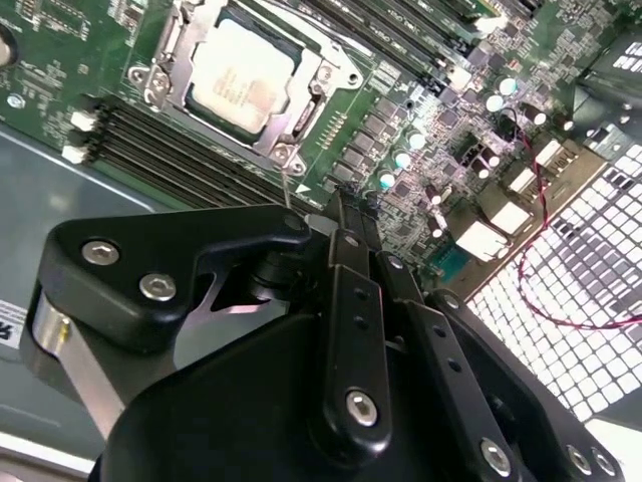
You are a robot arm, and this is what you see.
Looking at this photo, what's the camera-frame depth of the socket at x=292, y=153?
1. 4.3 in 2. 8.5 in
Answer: 2.
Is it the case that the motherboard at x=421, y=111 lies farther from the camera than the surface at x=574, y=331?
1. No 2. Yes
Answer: 2.
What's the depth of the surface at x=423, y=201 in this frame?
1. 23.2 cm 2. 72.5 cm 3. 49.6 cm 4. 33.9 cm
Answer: 1.
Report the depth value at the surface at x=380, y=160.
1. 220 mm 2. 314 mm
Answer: 1.
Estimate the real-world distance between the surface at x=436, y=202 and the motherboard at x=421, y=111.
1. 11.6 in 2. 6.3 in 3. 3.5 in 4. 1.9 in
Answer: 4.
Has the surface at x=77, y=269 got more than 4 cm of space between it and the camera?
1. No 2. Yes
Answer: 2.
